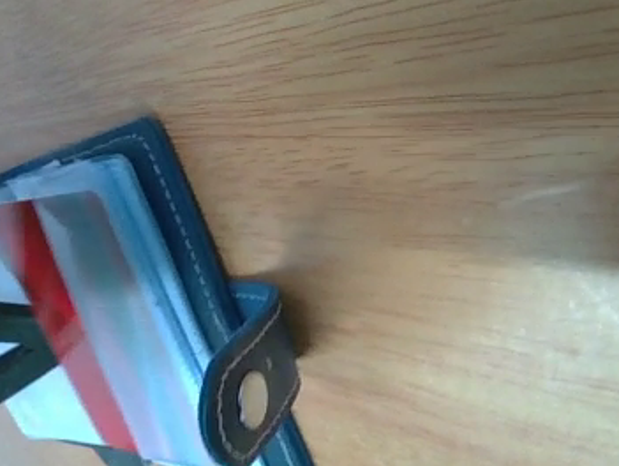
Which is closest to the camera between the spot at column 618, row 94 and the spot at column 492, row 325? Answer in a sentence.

The spot at column 618, row 94 is in front.

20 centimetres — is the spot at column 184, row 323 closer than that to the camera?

Yes

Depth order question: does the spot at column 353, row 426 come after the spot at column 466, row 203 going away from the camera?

Yes

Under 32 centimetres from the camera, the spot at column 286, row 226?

Yes

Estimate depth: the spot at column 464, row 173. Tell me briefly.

Close to 10.4 centimetres.

